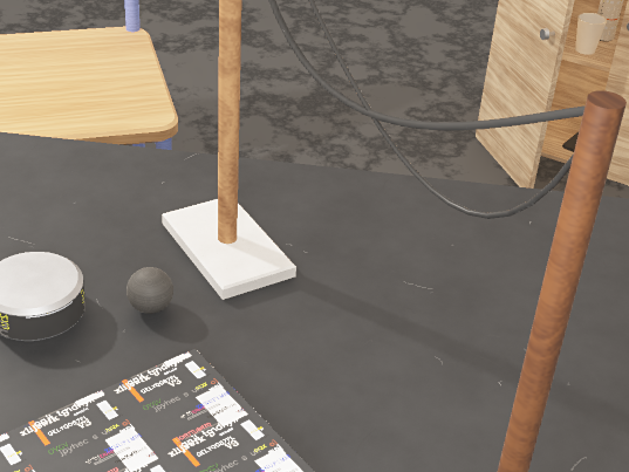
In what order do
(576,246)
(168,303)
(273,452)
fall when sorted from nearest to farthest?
1. (576,246)
2. (273,452)
3. (168,303)

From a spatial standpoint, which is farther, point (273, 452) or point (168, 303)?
point (168, 303)

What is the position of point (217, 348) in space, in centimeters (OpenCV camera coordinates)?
(-8.1, 9.3, 87.5)

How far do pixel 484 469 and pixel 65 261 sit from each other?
0.39 meters

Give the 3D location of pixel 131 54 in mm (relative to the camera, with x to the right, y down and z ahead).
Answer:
(-352, -349, 2032)

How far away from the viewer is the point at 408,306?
93.5 centimetres

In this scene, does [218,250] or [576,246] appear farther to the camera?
[218,250]

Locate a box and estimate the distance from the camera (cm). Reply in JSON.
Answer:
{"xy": [156, 469], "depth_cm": 69.5}

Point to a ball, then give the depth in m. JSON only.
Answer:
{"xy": [150, 289], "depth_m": 0.880}

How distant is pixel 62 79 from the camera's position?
193.7 cm

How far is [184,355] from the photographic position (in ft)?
2.58

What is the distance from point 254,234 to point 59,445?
33.2cm

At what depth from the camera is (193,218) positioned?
39.31 inches

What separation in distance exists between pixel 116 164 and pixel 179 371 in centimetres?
38.2

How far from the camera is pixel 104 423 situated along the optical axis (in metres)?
0.72

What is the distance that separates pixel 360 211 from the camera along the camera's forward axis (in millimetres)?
1051

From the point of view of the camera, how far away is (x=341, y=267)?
0.97 m

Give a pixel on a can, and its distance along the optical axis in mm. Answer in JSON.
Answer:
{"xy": [33, 296], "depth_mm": 860}

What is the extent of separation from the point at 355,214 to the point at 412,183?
0.288 feet

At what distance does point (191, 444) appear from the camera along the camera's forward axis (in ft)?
2.34
